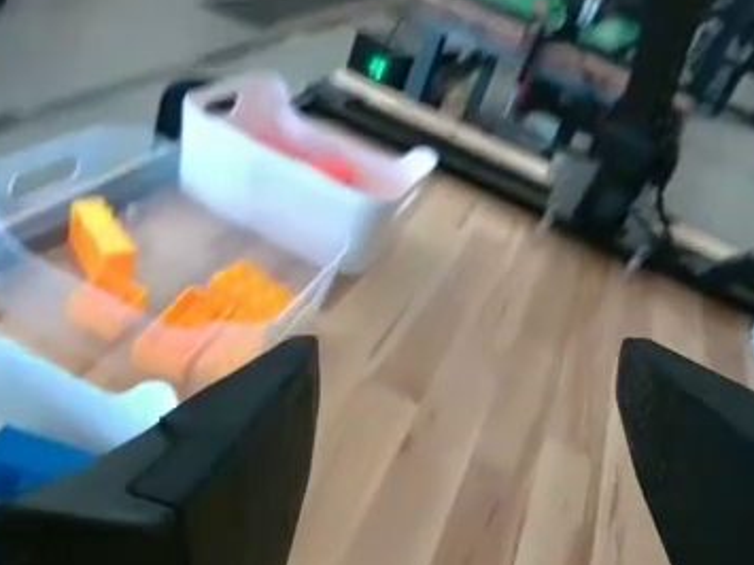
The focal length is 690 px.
What advance is still needed to bring the fingertips level with the white bin @ [351, 213]?
[A] 260 millimeters
[B] 401 millimeters
Answer:
[B] 401 millimeters
Forward distance along the tool axis, fingertips to the orange-yellow plastic brick @ [100, 238]?
[A] 141 millimeters
[B] 211 millimeters
[C] 317 millimeters
Answer:
[C] 317 millimeters
am i left of the white bin @ [351, 213]
[A] Yes
[B] No
Answer:
[B] No
